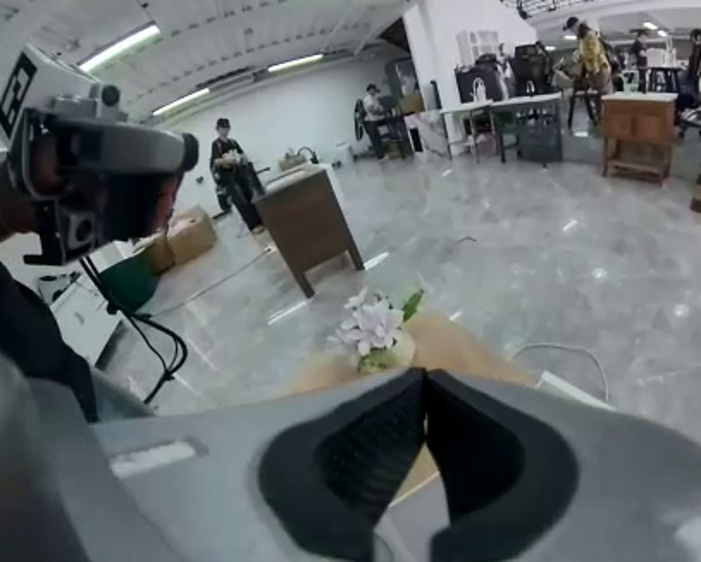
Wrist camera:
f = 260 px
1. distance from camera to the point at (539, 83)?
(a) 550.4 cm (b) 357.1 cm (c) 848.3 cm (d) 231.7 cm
d
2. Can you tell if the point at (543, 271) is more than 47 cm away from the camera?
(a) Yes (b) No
a
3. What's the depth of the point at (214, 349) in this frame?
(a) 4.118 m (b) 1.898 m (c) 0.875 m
b
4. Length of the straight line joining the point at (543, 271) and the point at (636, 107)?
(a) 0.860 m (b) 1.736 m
b
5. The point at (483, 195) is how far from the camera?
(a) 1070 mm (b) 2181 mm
b
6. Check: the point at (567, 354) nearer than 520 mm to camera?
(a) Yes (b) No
b
